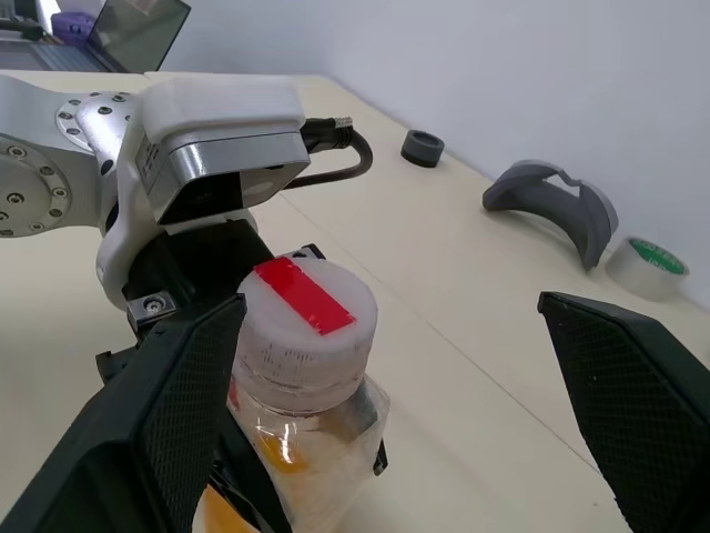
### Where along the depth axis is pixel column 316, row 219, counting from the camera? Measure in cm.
46.1 centimetres

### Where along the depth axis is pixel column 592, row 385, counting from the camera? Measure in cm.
8.2 centimetres

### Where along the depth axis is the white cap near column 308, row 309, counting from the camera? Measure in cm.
10.8 centimetres

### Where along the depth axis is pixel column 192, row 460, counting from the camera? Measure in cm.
7.1 centimetres

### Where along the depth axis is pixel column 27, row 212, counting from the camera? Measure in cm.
18.0 centimetres

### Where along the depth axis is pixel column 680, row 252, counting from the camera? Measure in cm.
54.9 centimetres

